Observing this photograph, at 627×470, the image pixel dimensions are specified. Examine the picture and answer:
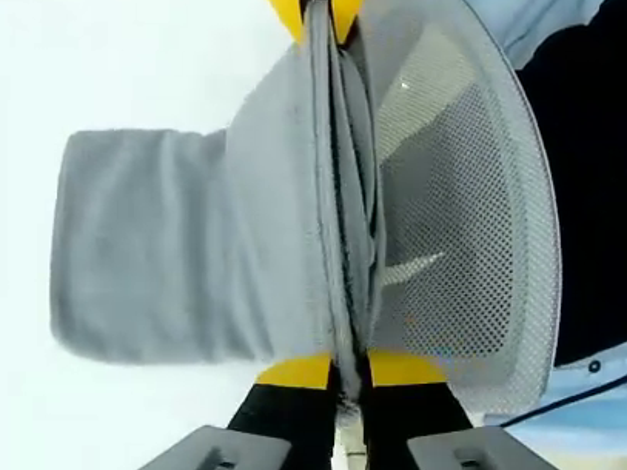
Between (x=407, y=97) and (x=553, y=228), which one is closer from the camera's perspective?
(x=553, y=228)

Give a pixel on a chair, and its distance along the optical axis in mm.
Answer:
[462,214], 232 mm

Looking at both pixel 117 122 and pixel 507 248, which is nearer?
pixel 507 248

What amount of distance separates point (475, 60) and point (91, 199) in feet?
1.14

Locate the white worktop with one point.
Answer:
(54, 30)

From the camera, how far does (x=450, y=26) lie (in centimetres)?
24.3

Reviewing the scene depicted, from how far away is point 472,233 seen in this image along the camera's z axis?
223 mm

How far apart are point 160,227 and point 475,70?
0.29m

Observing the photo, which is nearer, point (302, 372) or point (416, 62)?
point (302, 372)

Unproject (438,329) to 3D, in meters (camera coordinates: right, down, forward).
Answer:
(0.092, 0.073, 0.229)

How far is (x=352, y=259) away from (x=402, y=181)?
184 millimetres

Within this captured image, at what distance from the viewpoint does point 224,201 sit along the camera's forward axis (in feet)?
0.86

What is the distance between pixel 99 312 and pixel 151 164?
0.430ft

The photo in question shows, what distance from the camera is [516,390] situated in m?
0.16

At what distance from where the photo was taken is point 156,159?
0.850 ft

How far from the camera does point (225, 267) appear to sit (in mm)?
251

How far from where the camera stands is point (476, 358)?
7.60 inches

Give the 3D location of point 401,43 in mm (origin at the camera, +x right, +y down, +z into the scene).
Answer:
(83, -192, 281)

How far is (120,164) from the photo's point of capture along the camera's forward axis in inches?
9.62
